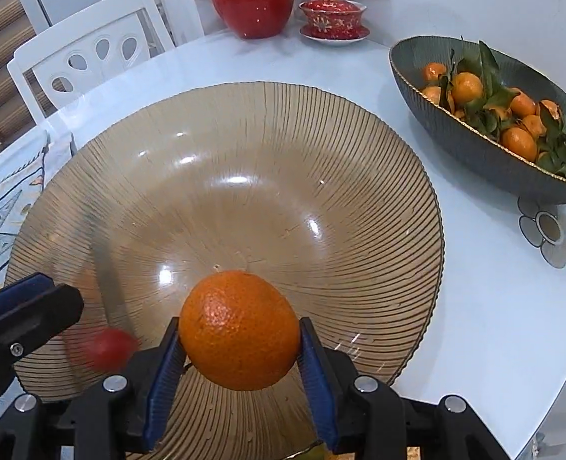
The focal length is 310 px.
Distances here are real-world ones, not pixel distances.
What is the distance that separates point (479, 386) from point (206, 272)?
0.665 feet

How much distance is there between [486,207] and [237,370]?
0.25 m

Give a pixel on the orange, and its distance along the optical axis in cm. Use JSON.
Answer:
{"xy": [239, 329], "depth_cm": 9.0}

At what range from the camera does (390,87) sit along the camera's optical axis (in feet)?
1.17

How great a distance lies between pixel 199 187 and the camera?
247 mm

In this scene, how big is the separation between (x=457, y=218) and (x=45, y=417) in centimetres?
27.6

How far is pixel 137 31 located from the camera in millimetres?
544

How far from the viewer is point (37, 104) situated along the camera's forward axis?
483mm

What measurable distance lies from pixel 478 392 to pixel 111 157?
1.053 ft

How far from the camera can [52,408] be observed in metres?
0.06

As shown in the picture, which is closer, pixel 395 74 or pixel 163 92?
pixel 395 74

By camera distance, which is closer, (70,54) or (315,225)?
(315,225)

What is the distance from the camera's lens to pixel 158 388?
0.07m

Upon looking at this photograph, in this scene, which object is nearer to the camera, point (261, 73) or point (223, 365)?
point (223, 365)

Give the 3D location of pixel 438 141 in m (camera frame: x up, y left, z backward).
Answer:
(0.076, -0.135, -0.233)

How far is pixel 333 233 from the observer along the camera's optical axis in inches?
8.19

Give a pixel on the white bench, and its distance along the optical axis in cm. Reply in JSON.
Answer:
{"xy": [490, 294], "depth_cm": 18.5}

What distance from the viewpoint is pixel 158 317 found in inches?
7.45

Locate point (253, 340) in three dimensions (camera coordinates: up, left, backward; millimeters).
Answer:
(-34, 8, -90)
